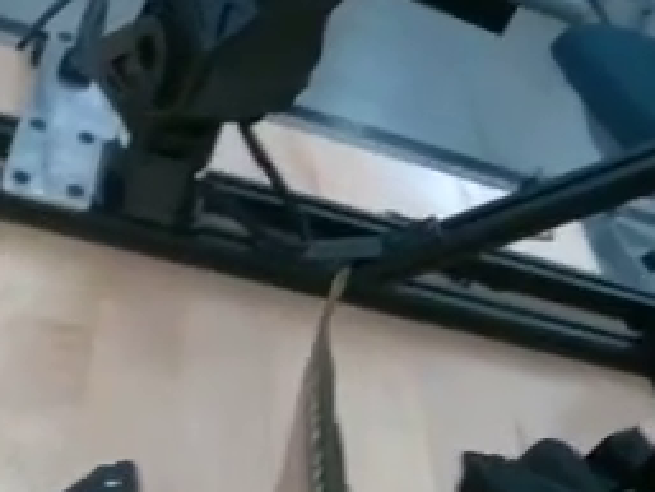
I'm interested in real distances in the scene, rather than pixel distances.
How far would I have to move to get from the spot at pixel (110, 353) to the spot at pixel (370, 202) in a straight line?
25.3 centimeters

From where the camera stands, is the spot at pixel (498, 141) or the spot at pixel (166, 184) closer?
The spot at pixel (166, 184)

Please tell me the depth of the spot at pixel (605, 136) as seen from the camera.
190.6 centimeters

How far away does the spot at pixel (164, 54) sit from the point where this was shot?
40.4 centimeters

